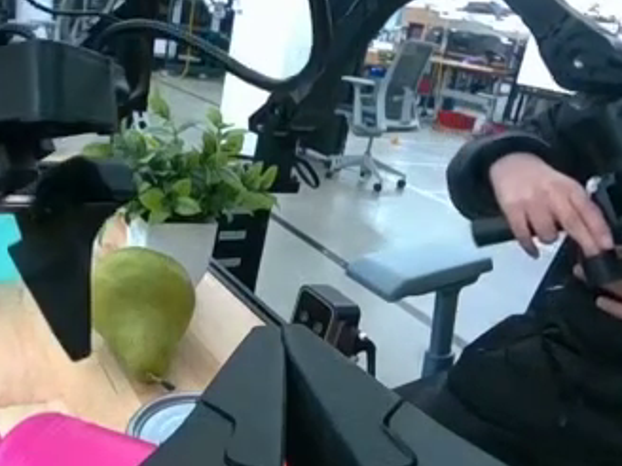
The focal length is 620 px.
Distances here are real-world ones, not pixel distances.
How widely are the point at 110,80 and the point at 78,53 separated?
2.1 centimetres

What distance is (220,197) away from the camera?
19.72 inches

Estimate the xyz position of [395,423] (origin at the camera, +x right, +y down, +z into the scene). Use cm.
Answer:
(0.9, 2.1, 7.1)

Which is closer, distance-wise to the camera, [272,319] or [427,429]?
[427,429]

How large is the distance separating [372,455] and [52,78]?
0.672ft

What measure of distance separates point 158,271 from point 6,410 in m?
0.128

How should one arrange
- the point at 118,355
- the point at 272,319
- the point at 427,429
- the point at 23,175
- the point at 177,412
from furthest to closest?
1. the point at 272,319
2. the point at 118,355
3. the point at 177,412
4. the point at 23,175
5. the point at 427,429

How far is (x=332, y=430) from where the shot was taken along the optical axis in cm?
7.2

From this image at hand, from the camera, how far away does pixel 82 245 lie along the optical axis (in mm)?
283

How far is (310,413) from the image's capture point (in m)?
0.080

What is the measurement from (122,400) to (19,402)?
62 millimetres

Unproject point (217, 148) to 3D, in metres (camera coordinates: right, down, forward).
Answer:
(-0.078, -0.069, 0.498)

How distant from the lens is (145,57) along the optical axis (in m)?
0.728

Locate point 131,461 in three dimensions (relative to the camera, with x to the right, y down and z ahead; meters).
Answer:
(-0.073, 0.093, 0.240)

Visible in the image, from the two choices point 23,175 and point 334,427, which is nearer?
point 334,427

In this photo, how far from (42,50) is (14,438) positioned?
15.7cm

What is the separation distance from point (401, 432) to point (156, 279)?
353 millimetres

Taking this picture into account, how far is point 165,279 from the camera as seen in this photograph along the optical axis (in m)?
0.408

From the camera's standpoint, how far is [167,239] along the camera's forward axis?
48.8cm

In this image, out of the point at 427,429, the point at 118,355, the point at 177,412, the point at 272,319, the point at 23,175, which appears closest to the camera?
the point at 427,429

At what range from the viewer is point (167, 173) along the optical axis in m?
0.474

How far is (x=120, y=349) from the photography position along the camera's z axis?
1.289 feet
